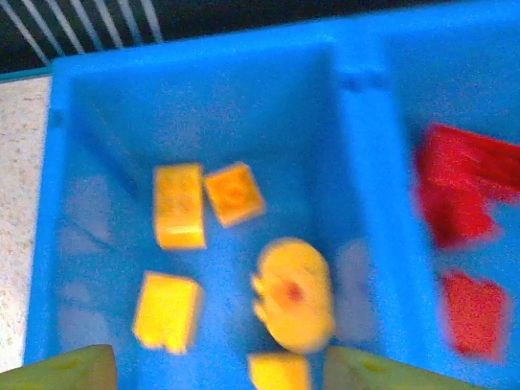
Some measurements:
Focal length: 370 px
Since the yellow studded plastic brick at (281,376) won't move, the plain yellow lego at (169,299) must go to the right in the image to meet it.
In image terms, the vertical direction the yellow studded plastic brick at (281,376) must move to reach the plain yellow lego at (169,299) is up.
